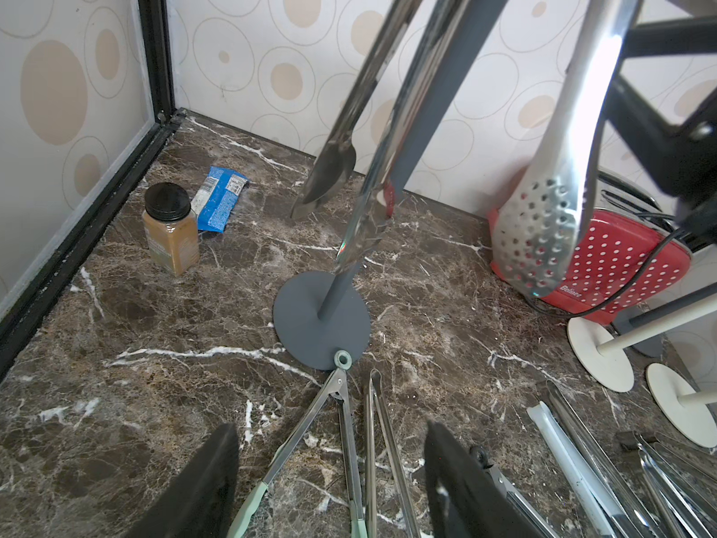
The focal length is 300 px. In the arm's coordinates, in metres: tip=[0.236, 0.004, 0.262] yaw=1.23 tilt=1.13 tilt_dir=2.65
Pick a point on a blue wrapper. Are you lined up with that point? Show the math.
Blue wrapper: at (216, 197)
Spot straight below the gripper: (249, 484)
Gap right in the image ≈ -0.103 m
Gap up in the image ≈ 0.335 m
Image right, in the arm's axes = (cos(yaw), sin(yaw)) = (cos(1.23), sin(1.23)) = (0.334, 0.942)
Image up, in the arm's axes = (-sin(yaw), cos(yaw)) = (-0.942, 0.334)
Move = gap right × image right + gap up × image up = -0.103 × (0.334, 0.942) + 0.335 × (-0.942, 0.334) = (-0.350, 0.015) m
Goal = tip + move = (0.236, 0.004) + (-0.350, 0.015) = (-0.114, 0.019) m
Distance to move = √((-0.350)² + 0.015²) = 0.350 m
Lined up (within 0.02 m)? 0.350 ≥ 0.02, so no
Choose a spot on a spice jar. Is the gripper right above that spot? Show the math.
Spice jar: at (169, 215)
Spot straight below the gripper: (249, 484)
Gap right in the image ≈ -0.124 m
Gap up in the image ≈ 0.209 m
Image right, in the arm's axes = (cos(yaw), sin(yaw)) = (cos(1.23), sin(1.23)) = (0.334, 0.942)
Image up, in the arm's axes = (-sin(yaw), cos(yaw)) = (-0.942, 0.334)
Move = gap right × image right + gap up × image up = -0.124 × (0.334, 0.942) + 0.209 × (-0.942, 0.334) = (-0.238, -0.047) m
Goal = tip + move = (0.236, 0.004) + (-0.238, -0.047) = (-0.002, -0.043) m
Distance to move = √((-0.238)² + (-0.047)²) = 0.243 m
Lined up (within 0.02 m)? 0.243 ≥ 0.02, so no
